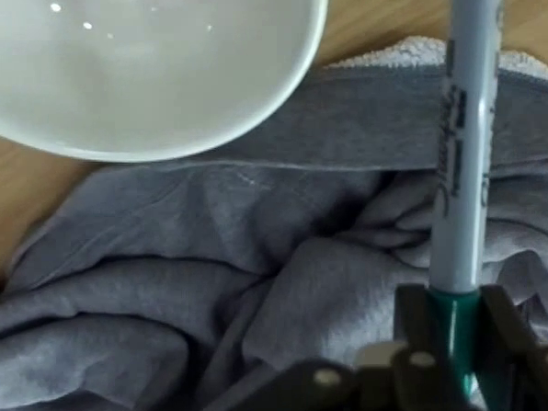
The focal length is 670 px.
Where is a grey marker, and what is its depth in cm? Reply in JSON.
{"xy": [450, 270], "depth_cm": 15.5}
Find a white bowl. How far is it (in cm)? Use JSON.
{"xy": [114, 39], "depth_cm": 22.7}
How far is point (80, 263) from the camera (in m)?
0.36
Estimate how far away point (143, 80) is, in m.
0.23
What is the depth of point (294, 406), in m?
0.11
